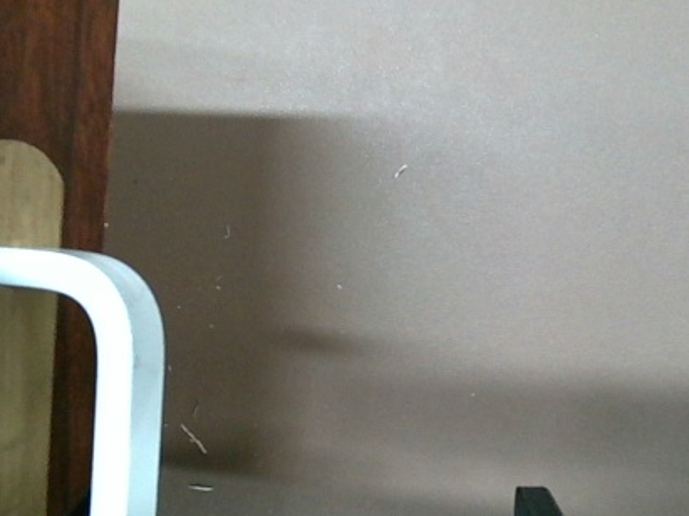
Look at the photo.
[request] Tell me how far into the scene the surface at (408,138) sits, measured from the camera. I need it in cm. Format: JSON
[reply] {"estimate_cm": 27.2}
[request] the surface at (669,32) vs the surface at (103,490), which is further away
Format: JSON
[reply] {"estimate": "surface at (669,32)"}
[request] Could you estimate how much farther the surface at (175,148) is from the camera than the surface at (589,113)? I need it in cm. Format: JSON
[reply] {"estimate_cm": 3.9}
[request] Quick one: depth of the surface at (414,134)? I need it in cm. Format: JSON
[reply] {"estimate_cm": 27.1}
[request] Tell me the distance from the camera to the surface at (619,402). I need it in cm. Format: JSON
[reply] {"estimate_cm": 25.5}
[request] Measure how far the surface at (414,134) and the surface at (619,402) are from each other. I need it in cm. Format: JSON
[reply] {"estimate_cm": 13.7}
